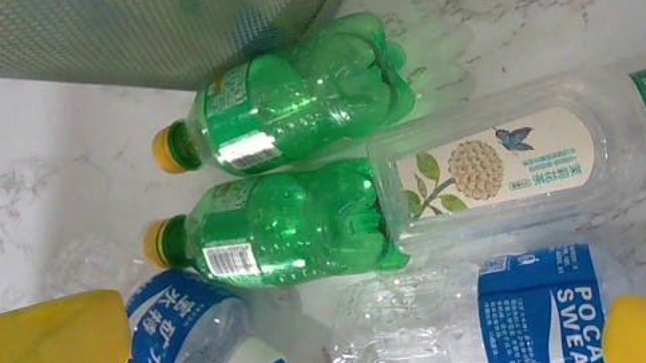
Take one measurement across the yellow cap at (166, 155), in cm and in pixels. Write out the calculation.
Real size ≈ 2.6 cm
Edge pixels: (158, 132), (173, 172)
Apparent size = √((173 - 158)² + (172 - 132)²) = 43 px
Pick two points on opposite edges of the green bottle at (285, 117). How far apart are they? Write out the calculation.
Real size ≈ 5.8 cm
Edge pixels: (257, 57), (304, 157)
Apparent size = √((304 - 257)² + (157 - 57)²) = 110 px
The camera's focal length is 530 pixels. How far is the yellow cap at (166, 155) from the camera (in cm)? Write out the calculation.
Depth = focal length · real size / apparent size = 530 · 2.6 / 43 = 32.0 cm
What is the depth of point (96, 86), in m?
0.41
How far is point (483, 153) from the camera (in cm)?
21.2
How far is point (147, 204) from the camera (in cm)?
37.6
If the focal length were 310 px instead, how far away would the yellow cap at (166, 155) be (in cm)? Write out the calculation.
Depth = focal length · real size / apparent size = 310 · 2.6 / 43 = 18.7 cm
